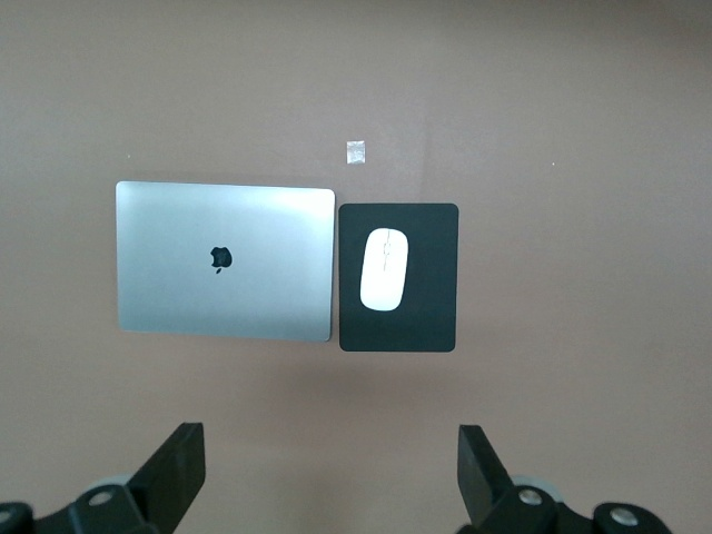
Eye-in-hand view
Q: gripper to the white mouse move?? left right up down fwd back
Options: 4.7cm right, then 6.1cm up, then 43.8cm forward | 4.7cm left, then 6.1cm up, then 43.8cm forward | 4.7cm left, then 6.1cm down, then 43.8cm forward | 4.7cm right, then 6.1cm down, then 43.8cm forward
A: 4.7cm right, then 6.1cm up, then 43.8cm forward
